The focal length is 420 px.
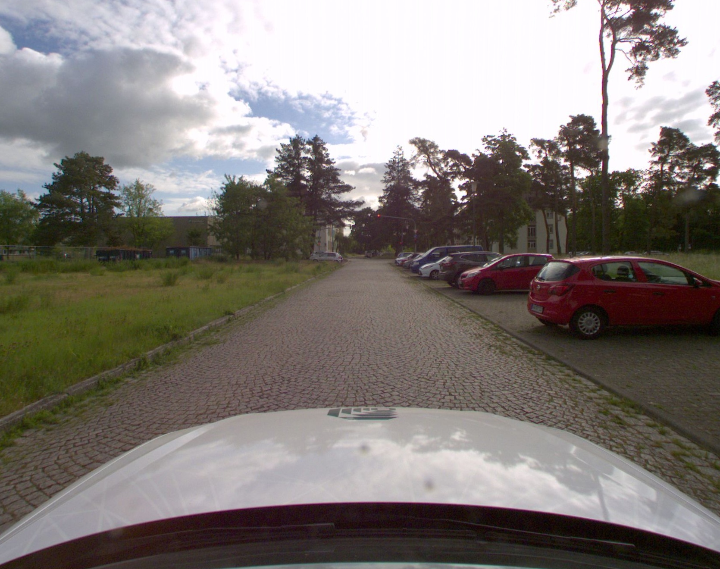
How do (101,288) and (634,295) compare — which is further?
(101,288)

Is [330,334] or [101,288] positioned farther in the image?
[101,288]

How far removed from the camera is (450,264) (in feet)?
58.5

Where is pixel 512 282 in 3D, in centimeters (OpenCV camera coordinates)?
(550, -10, 1519)

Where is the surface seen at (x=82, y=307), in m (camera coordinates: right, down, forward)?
(-7.30, 0.57, 11.00)

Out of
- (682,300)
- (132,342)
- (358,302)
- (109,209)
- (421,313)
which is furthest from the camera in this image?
(109,209)

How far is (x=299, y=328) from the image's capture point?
8.69 meters

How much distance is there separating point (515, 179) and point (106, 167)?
231 feet

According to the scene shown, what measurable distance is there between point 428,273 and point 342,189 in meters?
47.7

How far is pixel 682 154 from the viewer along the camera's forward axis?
221 feet

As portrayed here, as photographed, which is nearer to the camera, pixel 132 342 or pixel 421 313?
pixel 132 342

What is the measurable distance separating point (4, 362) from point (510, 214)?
208 feet

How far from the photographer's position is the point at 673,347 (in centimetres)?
696

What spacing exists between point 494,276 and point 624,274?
7303 millimetres

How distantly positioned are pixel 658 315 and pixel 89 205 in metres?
88.2

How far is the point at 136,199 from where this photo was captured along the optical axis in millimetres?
74982

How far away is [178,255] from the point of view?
4145cm

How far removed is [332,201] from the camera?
73.1 metres

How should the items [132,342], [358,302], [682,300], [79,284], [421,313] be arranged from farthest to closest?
1. [79,284]
2. [358,302]
3. [421,313]
4. [682,300]
5. [132,342]

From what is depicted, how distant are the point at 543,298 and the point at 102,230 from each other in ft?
255

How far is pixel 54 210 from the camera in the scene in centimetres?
6535

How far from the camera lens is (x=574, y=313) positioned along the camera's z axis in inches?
302

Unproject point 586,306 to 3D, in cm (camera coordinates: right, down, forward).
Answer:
(418, 38, 782)
